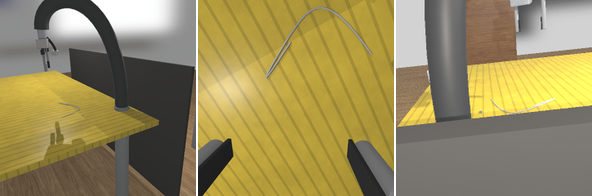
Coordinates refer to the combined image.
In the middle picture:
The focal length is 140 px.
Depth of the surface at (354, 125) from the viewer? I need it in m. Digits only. 0.341
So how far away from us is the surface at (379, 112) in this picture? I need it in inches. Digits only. 12.8
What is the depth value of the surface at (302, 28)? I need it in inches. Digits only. 11.9
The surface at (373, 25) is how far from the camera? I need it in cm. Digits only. 28.4
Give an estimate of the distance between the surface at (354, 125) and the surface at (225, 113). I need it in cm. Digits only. 32.9
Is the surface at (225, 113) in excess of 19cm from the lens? Yes
